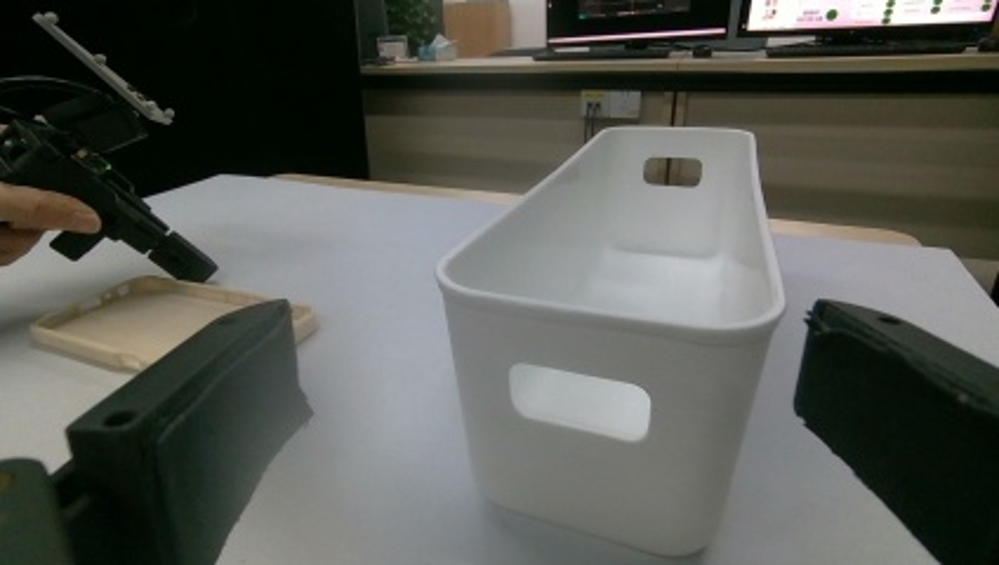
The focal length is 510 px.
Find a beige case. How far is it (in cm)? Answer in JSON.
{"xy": [118, 328], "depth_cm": 33.0}
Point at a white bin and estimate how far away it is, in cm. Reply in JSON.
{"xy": [611, 288], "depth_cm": 34.3}
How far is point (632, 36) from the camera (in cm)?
170.1
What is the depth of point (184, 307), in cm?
35.2
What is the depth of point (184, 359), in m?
0.069
